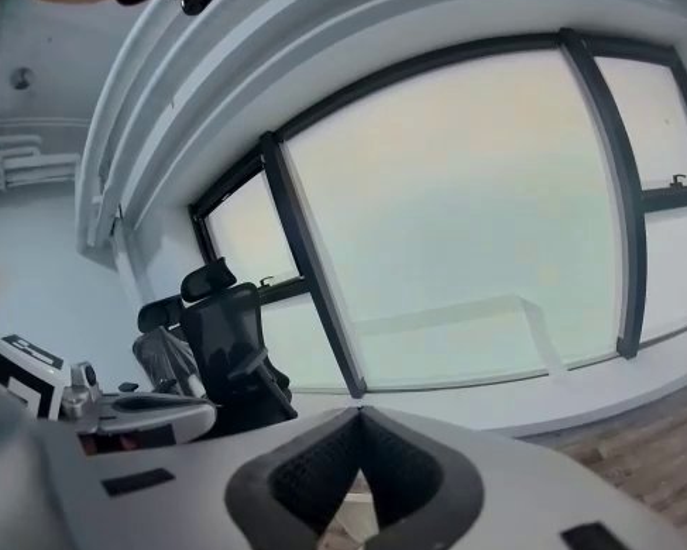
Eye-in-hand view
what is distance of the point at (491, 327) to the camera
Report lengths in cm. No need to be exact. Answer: 92 cm
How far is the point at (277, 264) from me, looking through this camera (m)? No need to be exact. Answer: 1.37 m
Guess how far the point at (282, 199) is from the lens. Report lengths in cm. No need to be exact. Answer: 117 cm
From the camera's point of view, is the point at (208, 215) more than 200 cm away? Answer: No
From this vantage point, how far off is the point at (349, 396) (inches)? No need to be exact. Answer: 51 in
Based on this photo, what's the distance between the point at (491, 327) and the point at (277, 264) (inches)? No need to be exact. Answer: 52 in
